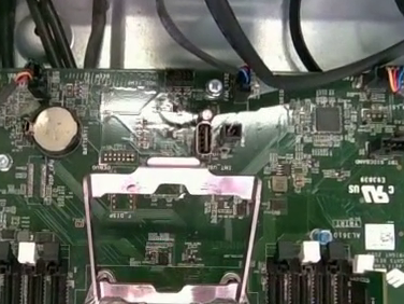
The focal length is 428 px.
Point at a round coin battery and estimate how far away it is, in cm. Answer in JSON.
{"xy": [57, 130], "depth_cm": 18.7}
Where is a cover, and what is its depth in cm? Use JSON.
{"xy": [170, 181], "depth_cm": 14.6}
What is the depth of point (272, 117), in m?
0.193
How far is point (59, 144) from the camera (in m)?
0.186
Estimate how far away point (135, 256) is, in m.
0.188
